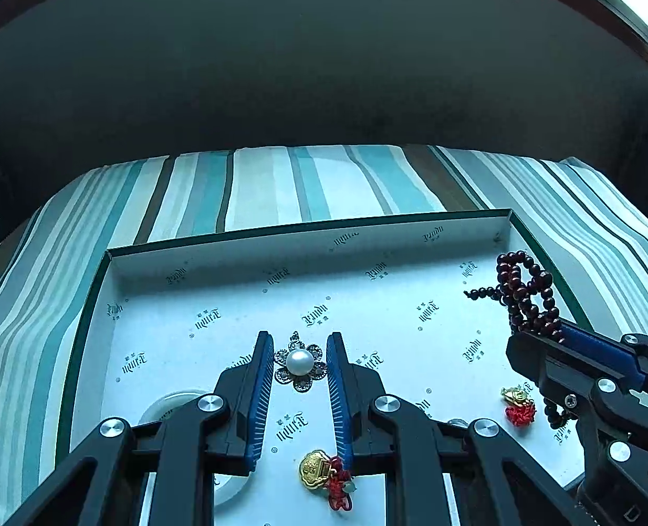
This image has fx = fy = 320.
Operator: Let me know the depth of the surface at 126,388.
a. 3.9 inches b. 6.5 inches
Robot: b. 6.5 inches
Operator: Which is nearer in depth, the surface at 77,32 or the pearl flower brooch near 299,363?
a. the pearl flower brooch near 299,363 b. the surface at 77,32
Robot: a. the pearl flower brooch near 299,363
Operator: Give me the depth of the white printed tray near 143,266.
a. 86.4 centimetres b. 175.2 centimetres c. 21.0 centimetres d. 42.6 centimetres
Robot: c. 21.0 centimetres
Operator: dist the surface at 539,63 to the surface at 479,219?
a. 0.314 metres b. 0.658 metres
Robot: b. 0.658 metres
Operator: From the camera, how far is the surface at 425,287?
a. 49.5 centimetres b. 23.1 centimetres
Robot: b. 23.1 centimetres
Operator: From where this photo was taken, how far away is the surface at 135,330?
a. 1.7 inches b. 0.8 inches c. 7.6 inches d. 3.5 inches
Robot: c. 7.6 inches
